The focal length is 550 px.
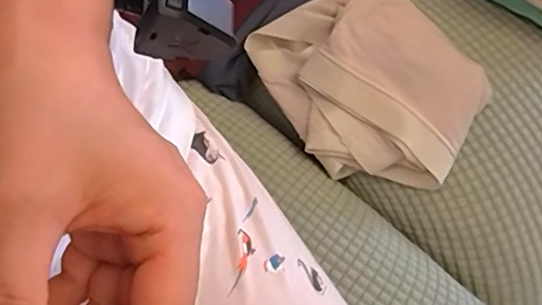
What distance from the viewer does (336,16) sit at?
423 mm

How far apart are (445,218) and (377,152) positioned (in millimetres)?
69

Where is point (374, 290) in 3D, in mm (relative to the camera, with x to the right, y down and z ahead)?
(69, 90, 371)

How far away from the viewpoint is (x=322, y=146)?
0.410m

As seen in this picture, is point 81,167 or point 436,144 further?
point 436,144

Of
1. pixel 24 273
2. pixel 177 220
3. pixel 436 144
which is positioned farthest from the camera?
pixel 436 144

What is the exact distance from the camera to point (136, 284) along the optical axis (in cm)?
16.6

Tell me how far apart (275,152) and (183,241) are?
10.40 inches

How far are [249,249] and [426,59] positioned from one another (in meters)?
0.199

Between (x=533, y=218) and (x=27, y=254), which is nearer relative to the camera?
(x=27, y=254)

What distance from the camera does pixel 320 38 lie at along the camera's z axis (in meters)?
0.426

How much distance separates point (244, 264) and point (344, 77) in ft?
0.577

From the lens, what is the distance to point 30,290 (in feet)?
0.484

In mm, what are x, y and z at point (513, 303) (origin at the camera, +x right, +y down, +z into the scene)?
(173, 107, 402)

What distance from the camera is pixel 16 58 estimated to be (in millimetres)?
167

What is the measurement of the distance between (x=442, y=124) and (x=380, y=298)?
0.128 meters

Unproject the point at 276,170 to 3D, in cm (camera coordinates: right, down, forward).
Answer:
(0.4, 1.3, 41.5)

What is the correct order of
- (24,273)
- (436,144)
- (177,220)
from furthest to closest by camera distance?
(436,144), (177,220), (24,273)

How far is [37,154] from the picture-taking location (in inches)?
6.02

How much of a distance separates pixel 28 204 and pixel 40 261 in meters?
0.016

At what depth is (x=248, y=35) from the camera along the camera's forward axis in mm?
425

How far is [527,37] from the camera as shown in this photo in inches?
16.60

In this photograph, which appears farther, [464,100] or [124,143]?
[464,100]
